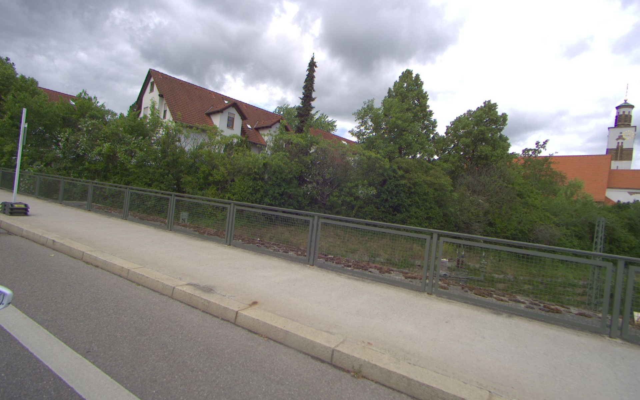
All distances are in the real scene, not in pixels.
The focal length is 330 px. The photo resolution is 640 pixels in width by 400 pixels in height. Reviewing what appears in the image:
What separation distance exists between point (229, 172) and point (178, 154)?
3153mm

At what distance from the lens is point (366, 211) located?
23910 mm

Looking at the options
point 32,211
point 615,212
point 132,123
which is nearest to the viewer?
point 32,211

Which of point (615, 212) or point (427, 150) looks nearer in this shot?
point (427, 150)

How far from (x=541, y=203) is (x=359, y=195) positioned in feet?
58.0

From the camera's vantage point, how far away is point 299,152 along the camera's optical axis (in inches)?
1025

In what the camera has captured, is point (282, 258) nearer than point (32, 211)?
Yes

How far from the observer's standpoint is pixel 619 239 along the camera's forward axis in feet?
96.5

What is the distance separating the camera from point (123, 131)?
762 inches

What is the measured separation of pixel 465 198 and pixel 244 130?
21.6 m

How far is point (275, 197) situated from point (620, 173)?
73056 millimetres

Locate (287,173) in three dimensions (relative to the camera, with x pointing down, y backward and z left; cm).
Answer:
(-222, -2134, 224)

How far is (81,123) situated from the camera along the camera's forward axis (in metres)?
18.9

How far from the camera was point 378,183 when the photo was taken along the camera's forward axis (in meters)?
23.2

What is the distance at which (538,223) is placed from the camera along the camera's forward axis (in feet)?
84.5

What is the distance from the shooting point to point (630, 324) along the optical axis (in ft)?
14.4

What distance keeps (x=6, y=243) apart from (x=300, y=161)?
18.2 metres

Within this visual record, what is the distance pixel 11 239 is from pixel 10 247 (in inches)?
46.0

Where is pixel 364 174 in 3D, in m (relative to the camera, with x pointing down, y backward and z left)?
(-2.41, -23.91, -3.14)

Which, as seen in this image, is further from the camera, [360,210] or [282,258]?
[360,210]

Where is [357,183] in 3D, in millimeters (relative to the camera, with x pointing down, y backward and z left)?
(-1730, -22934, -2511)

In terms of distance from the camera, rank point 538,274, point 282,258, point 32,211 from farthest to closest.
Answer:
point 538,274
point 32,211
point 282,258

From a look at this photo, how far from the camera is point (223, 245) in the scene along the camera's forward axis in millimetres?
8507
